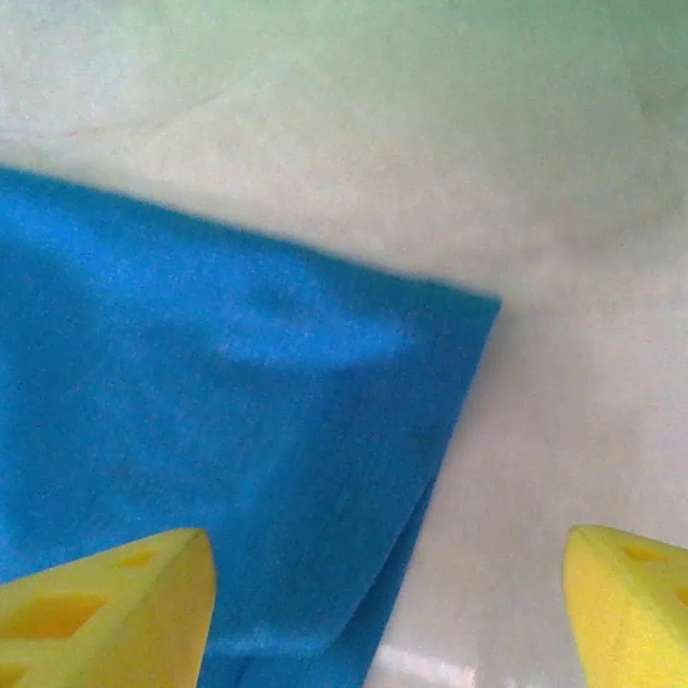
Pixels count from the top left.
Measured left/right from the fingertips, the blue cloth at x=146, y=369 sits 6.4 cm left.
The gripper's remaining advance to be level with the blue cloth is 6.5 cm.
